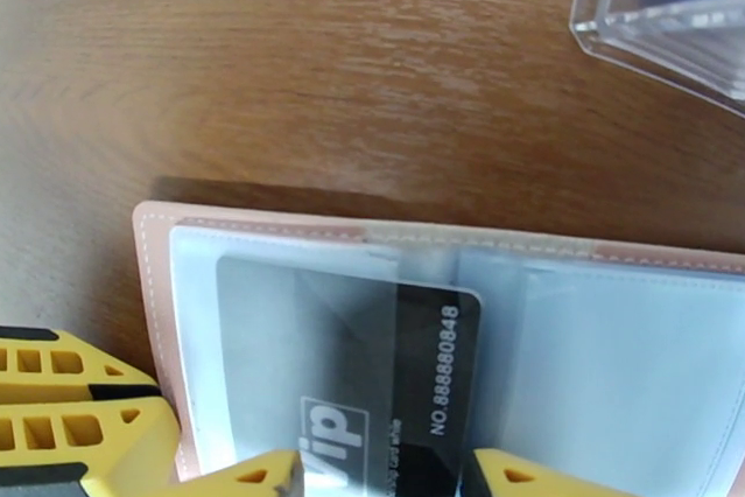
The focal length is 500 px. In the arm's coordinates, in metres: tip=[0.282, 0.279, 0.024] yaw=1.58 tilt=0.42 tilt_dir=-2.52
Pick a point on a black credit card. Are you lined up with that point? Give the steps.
Black credit card: at (433, 375)
Going straight down, the gripper lands at: (416, 447)
Error right in the image ≈ 0.003 m
Error up in the image ≈ 0.017 m
Image right, in the arm's axes = (cos(yaw), sin(yaw)) = (cos(1.58), sin(1.58)) = (-0.009, 1.000)
Image up, in the arm's axes = (-sin(yaw), cos(yaw)) = (-1.000, -0.009)
Move = error right * image right + error up * image up = 0.003 * (-0.009, 1.000) + 0.017 * (-1.000, -0.009) = (-0.017, 0.003) m
New position = tip + move = (0.282, 0.279) + (-0.017, 0.003) = (0.265, 0.282) m
Length of the move = sqrt((-0.017)^2 + 0.003^2) = 0.017 m
Lined up (within 0.02 m)? 0.017 < 0.02, so yes
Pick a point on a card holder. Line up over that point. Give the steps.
Card holder: at (153, 293)
Going straight down, the gripper lands at: (416, 447)
Error right in the image ≈ -0.068 m
Error up in the image ≈ 0.027 m
Image right, in the arm's axes = (cos(yaw), sin(yaw)) = (cos(1.58), sin(1.58)) = (-0.009, 1.000)
Image up, in the arm's axes = (-sin(yaw), cos(yaw)) = (-1.000, -0.009)
Move = error right * image right + error up * image up = -0.068 * (-0.009, 1.000) + 0.027 * (-1.000, -0.009) = (-0.026, -0.068) m
New position = tip + move = (0.282, 0.279) + (-0.026, -0.068) = (0.256, 0.211) m
Length of the move = sqrt((-0.026)^2 + (-0.068)^2) = 0.073 m
Lined up before the move (within 0.02 m)? 0.073 >= 0.02, so no
